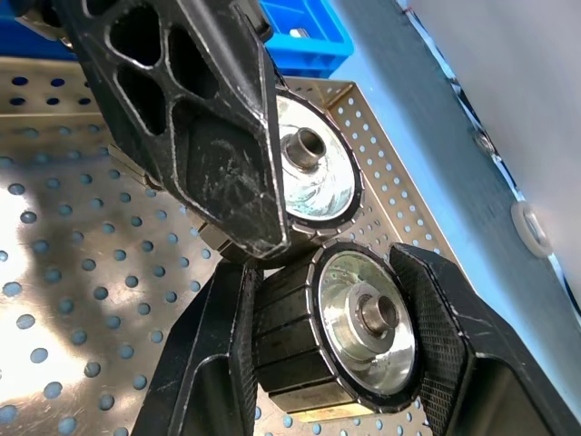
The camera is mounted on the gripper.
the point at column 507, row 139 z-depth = 572 mm
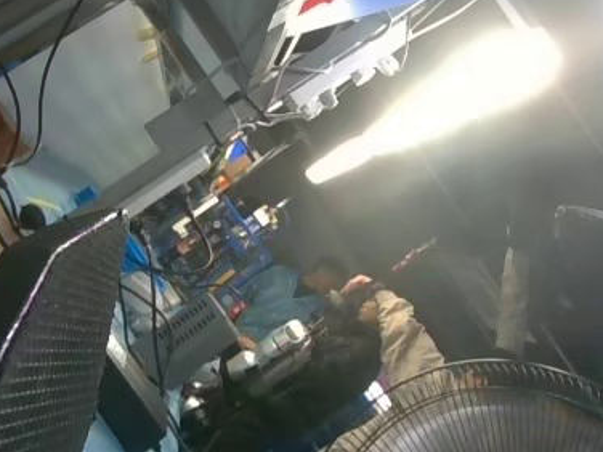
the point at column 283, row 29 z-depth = 693 mm
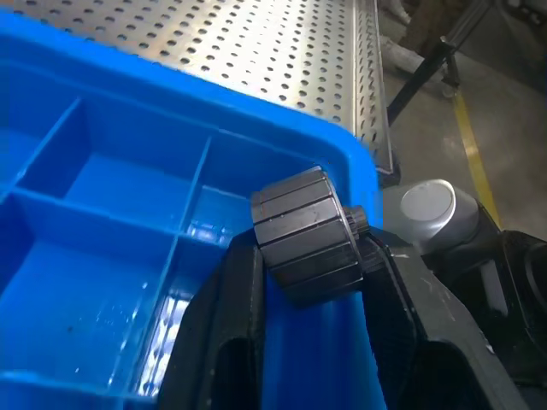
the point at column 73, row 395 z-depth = 95 mm
